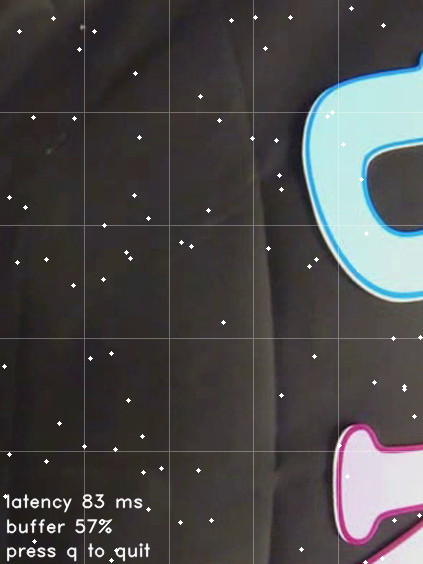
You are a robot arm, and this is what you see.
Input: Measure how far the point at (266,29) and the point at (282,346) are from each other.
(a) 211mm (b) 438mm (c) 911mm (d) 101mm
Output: (b)
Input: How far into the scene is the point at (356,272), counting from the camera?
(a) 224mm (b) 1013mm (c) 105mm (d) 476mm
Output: (d)
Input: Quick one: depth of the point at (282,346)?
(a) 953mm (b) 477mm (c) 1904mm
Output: (b)
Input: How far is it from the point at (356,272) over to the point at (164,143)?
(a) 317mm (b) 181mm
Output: (a)
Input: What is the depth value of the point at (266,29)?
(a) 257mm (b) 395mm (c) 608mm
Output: (c)
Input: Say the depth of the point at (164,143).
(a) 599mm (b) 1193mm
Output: (a)
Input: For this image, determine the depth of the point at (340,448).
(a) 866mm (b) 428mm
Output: (b)
